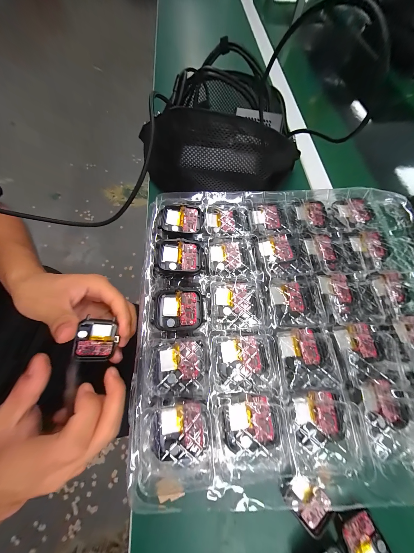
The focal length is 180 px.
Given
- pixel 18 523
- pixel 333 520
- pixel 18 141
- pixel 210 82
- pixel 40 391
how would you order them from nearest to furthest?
pixel 40 391
pixel 333 520
pixel 210 82
pixel 18 523
pixel 18 141

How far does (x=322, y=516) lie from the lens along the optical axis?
6.73 inches

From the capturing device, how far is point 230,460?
0.128 meters

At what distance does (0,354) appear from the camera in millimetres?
324

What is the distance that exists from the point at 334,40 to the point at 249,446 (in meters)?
1.159

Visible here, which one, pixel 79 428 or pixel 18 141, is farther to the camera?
pixel 18 141

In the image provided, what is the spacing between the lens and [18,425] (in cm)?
14.4

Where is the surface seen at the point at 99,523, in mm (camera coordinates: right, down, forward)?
(-421, 963, 699)

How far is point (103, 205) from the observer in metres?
1.155

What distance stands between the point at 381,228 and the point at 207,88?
1.211 feet

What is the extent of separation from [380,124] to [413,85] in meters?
0.111

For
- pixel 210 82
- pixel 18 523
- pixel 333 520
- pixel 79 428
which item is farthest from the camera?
pixel 18 523

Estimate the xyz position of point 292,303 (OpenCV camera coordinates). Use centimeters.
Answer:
(8.6, 2.7, 18.0)

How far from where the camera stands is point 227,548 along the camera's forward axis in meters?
0.169

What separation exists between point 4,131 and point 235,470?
211.6 cm

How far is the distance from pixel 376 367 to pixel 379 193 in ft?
0.637

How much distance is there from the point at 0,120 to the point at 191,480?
2215mm

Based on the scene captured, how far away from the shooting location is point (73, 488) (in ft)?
2.354

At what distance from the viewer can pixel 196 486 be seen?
0.405 feet

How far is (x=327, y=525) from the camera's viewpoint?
0.171m

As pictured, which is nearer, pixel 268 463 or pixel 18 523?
pixel 268 463

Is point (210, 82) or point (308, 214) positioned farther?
point (210, 82)

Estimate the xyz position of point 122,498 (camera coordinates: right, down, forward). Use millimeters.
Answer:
(-338, 888, 719)
